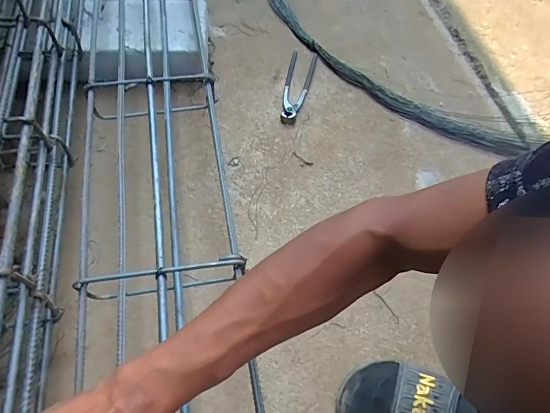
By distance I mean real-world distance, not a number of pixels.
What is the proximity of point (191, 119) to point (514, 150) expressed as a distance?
637 millimetres

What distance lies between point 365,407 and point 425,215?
0.321m

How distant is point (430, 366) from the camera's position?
54.0 centimetres

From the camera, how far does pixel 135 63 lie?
0.728 m

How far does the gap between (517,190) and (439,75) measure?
0.716 metres

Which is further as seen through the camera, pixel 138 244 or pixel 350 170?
pixel 350 170

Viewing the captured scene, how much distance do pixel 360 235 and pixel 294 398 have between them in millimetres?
322

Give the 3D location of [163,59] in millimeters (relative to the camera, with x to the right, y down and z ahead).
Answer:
(-204, -268, 692)

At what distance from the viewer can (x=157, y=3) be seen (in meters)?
0.773

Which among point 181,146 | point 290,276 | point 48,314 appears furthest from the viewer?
point 181,146

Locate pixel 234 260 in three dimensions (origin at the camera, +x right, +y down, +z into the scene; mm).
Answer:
(-47, 63, 443)

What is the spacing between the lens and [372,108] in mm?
801

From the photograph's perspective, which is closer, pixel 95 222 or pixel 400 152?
pixel 95 222

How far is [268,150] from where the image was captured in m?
0.717

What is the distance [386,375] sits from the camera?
0.500 m

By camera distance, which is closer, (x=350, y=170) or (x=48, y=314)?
(x=48, y=314)

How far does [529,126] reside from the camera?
777 mm

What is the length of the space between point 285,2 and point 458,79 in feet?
1.454

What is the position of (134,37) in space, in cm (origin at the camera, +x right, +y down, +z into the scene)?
(-27.0, -32.4, 72.8)

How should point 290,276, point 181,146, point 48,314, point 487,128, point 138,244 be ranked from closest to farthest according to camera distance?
point 290,276 → point 48,314 → point 138,244 → point 181,146 → point 487,128

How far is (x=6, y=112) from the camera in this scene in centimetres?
44.3

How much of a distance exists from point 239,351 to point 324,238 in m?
0.110

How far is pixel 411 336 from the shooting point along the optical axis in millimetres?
561
